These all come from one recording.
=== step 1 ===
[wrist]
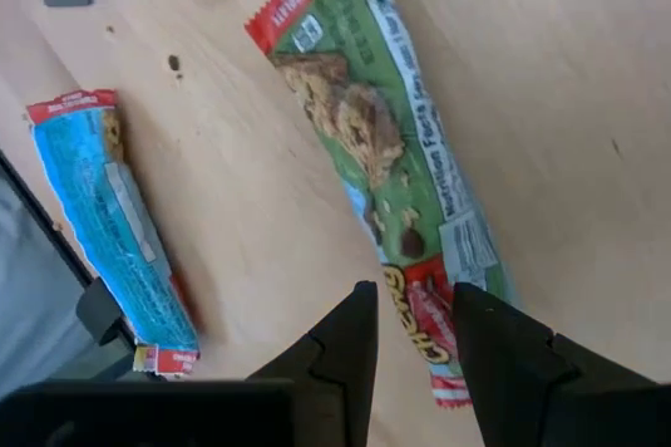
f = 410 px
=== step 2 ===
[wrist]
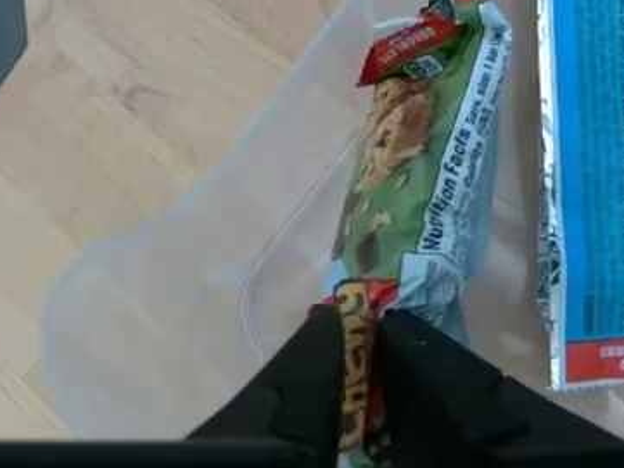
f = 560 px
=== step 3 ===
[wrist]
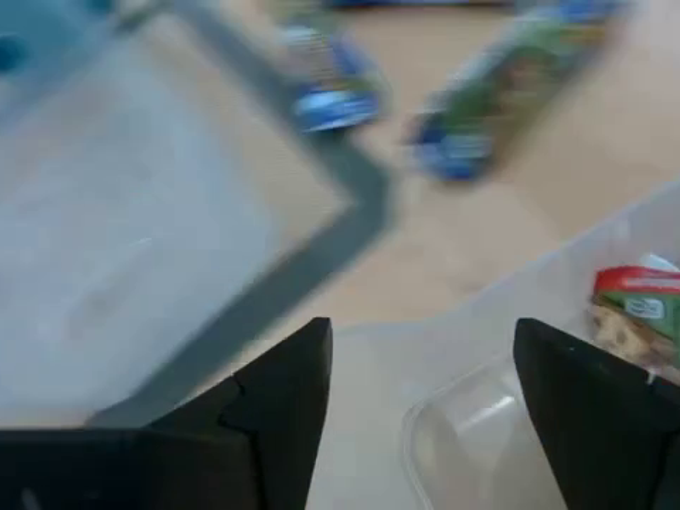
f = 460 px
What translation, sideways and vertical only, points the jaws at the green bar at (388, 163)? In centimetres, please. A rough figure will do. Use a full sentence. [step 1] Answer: To center the green bar at (388, 163) on the tool axis, the gripper moves 1 cm left and 3 cm up.
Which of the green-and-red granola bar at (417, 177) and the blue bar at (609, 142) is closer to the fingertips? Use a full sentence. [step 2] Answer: Comparing distances from the fingertips to the blue bar at (609, 142) and to the green-and-red granola bar at (417, 177), the shorter one belongs to the green-and-red granola bar.
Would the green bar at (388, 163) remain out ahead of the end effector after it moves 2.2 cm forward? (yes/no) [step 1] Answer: no
